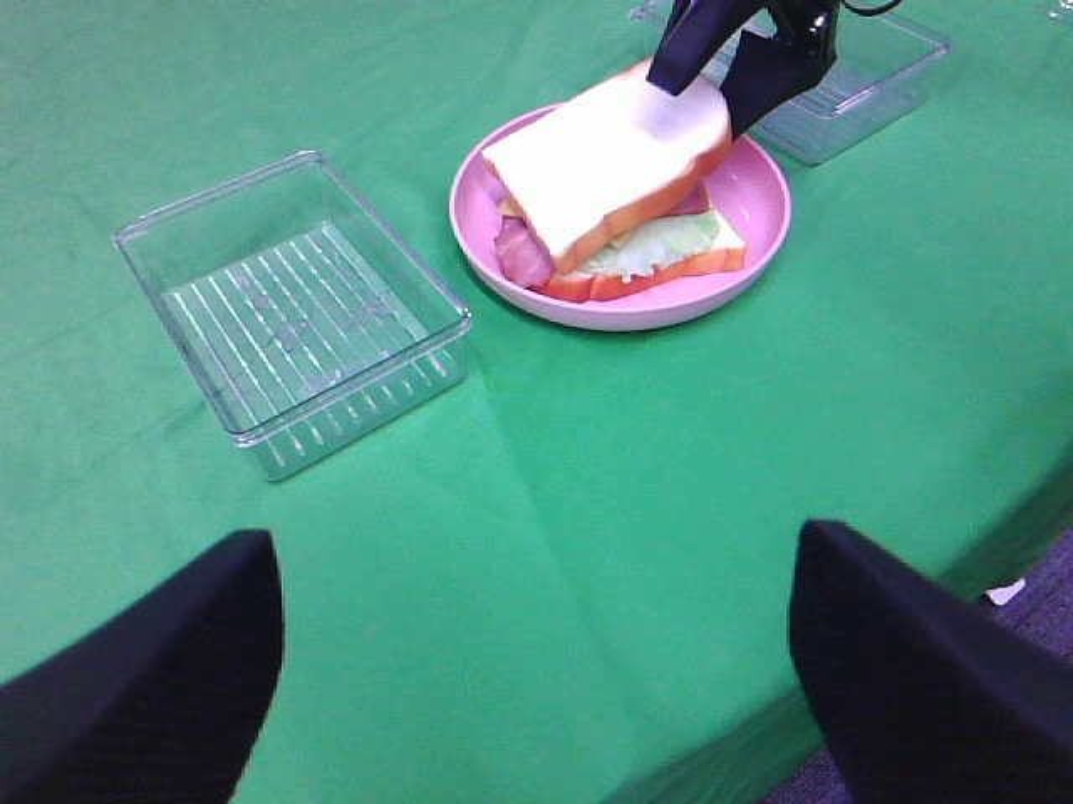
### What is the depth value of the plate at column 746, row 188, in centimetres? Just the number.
53.5

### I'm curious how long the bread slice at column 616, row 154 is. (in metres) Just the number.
0.133

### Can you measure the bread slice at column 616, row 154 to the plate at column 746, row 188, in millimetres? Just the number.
105

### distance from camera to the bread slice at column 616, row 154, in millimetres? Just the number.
480

